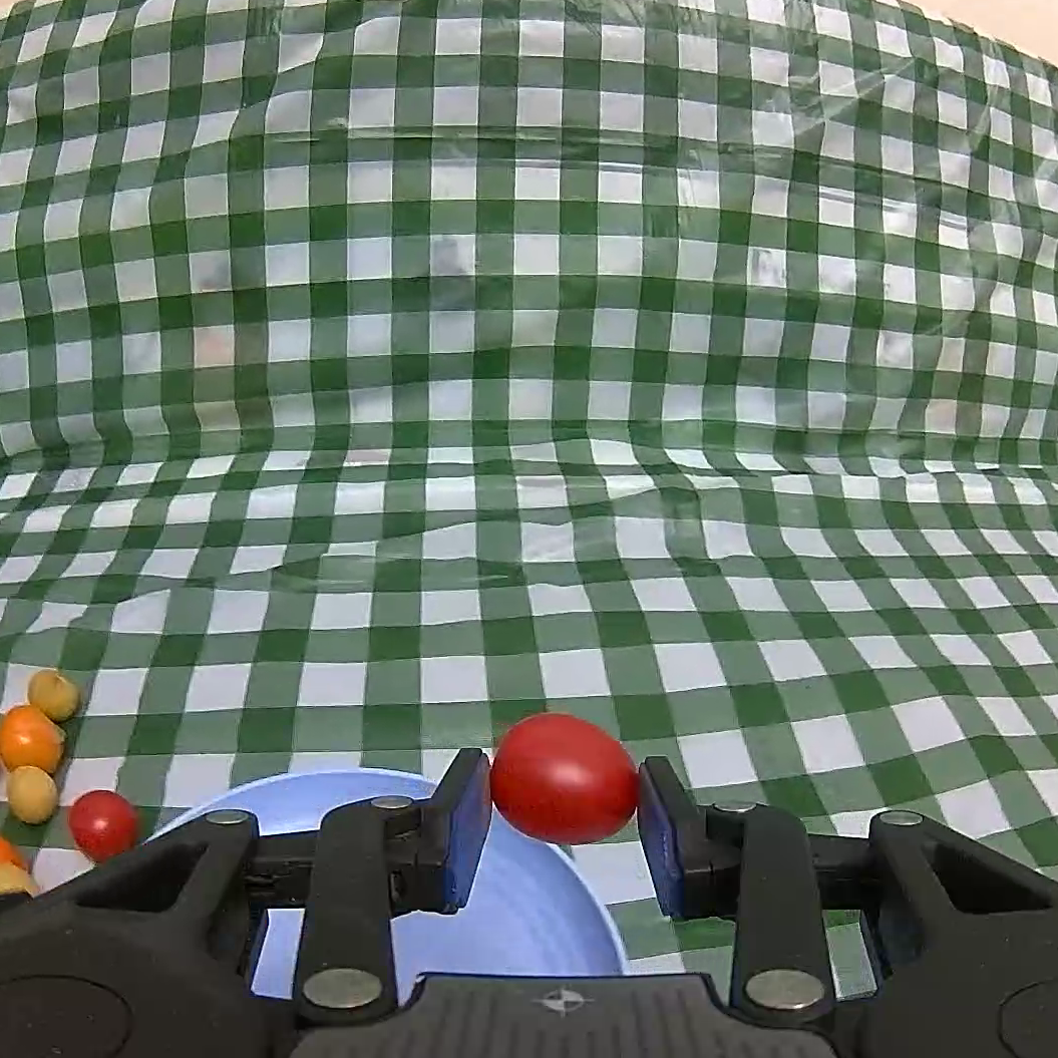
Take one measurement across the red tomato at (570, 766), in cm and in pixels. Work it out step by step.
Actual size: about 2.4 cm
Edges: (542, 840), (588, 723)
Apparent size = sqrt((588 - 542)^2 + (840 - 723)^2) = 126 px
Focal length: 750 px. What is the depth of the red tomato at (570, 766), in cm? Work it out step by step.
Depth = focal length * actual size / apparent size = 750 * 2.4 / 126 = 14.3 cm
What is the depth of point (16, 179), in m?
0.41
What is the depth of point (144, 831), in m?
0.29
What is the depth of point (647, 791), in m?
0.13
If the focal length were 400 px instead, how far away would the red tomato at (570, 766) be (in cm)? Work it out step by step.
Depth = focal length * actual size / apparent size = 400 * 2.4 / 126 = 7.6 cm
